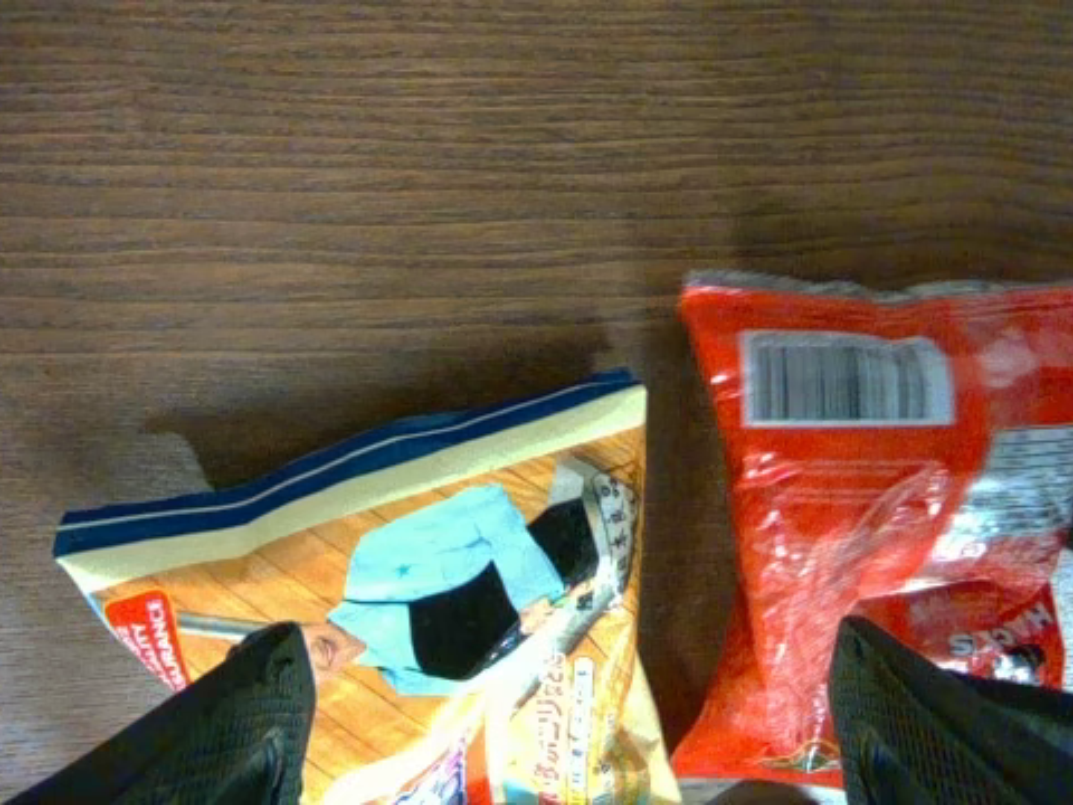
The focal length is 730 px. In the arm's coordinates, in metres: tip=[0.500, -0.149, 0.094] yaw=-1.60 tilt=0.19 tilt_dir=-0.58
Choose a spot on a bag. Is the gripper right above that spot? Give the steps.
Bag: at (437, 540)
Going straight down, the gripper lands at: (541, 460)
Gap right in the picture ≈ -0.024 m
Gap up in the picture ≈ -0.016 m
Picture right, in the arm's axes = (cos(yaw), sin(yaw)) = (cos(-1.60), sin(-1.60)) = (-0.029, -1.000)
Picture up, in the arm's axes = (-sin(yaw), cos(yaw)) = (1.000, -0.029)
Move = gap right × picture right + gap up × picture up = -0.024 × (-0.029, -1.000) + (-0.016) × (1.000, -0.029) = (-0.015, 0.024) m
New position = tip + move = (0.500, -0.149) + (-0.015, 0.024) = (0.485, -0.125) m
Length of the move = √((-0.015)² + 0.024²) = 0.028 m
Lined up (within 0.02 m)? 0.028 ≥ 0.02, so no
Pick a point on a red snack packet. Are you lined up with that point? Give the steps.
Red snack packet: at (919, 403)
Going straight down, the gripper lands at: (541, 460)
Gap right in the picture ≈ 0.081 m
Gap up in the picture ≈ 0.015 m
Picture right, in the arm's axes = (cos(yaw), sin(yaw)) = (cos(-1.60), sin(-1.60)) = (-0.029, -1.000)
Picture up, in the arm's axes = (-sin(yaw), cos(yaw)) = (1.000, -0.029)
Move = gap right × picture right + gap up × picture up = 0.081 × (-0.029, -1.000) + 0.015 × (1.000, -0.029) = (0.013, -0.081) m
New position = tip + move = (0.500, -0.149) + (0.013, -0.081) = (0.513, -0.230) m
Length of the move = √(0.013² + (-0.081)²) = 0.082 m
Lined up (within 0.02 m)? 0.082 ≥ 0.02, so no
